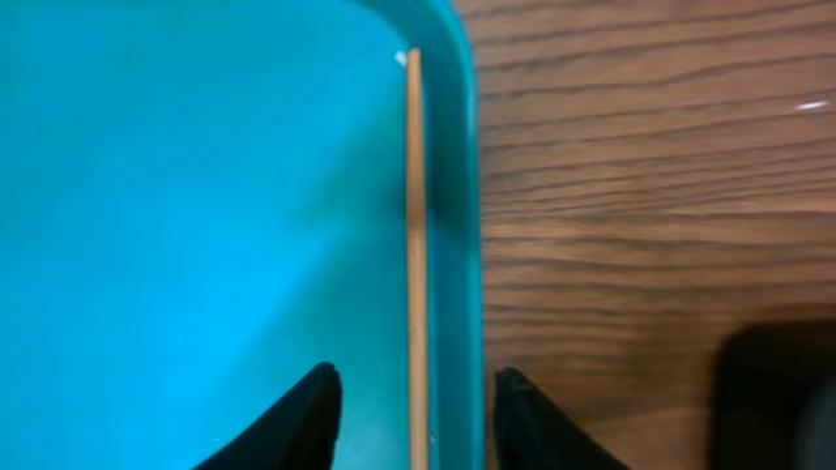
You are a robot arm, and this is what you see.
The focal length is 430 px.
Estimate the distance between the fingertips and the teal tray at (204,246). Give it in inches. Answer in a sentence.
Distance from the claw tips to the teal tray at (204,246) is estimated at 3.7 inches.

